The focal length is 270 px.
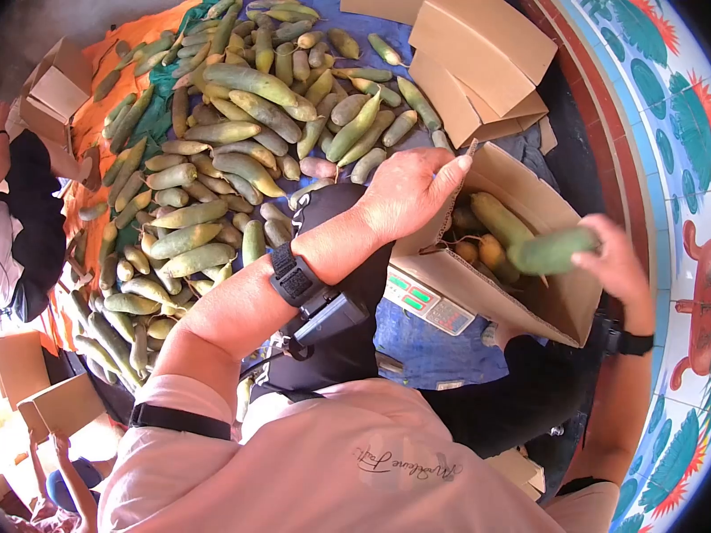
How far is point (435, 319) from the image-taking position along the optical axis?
2.463 ft

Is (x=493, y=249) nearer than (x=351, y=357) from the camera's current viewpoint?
No

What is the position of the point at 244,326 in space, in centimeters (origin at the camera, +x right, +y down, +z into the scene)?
(-10.0, 5.4, 23.0)

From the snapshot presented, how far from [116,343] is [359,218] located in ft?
2.618

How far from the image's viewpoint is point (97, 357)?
528 millimetres

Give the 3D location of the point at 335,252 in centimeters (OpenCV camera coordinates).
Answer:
(-1.7, -1.2, 23.1)

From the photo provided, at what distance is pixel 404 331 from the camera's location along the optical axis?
0.766m

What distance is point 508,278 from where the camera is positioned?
0.526 m

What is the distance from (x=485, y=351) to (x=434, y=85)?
0.873m

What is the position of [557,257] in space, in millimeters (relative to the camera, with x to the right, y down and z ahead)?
(275, -12, 299)

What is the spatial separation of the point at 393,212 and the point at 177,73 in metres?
1.019

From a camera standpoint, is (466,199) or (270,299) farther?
(466,199)

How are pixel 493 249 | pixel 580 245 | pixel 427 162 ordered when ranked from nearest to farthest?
pixel 427 162 → pixel 580 245 → pixel 493 249

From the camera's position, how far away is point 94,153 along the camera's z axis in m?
0.638

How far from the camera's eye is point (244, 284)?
23.0 centimetres

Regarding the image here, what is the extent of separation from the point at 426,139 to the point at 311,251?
2.393 ft

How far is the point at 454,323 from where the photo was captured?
74.5 cm

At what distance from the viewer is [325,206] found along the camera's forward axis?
28.4 centimetres

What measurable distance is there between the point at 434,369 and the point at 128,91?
5.131 feet

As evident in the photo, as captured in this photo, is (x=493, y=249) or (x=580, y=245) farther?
(x=493, y=249)

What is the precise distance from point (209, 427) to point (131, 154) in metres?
0.922

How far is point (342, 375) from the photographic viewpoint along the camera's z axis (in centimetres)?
35.6

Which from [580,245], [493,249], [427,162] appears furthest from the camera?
[493,249]
